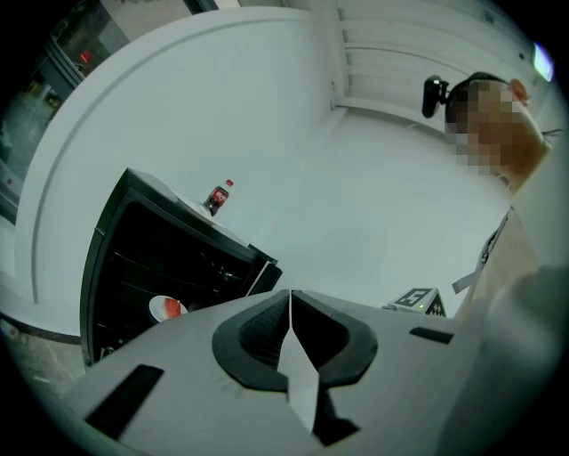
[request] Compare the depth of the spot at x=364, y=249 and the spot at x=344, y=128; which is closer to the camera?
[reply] the spot at x=364, y=249
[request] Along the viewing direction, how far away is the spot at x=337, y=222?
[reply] 29.9 inches
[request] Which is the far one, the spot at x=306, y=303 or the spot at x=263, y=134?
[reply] the spot at x=263, y=134
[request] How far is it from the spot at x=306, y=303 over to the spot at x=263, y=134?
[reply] 34.4 inches
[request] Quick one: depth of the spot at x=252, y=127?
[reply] 24.6 inches
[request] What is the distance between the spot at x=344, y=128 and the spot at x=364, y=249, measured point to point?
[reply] 44.6 inches
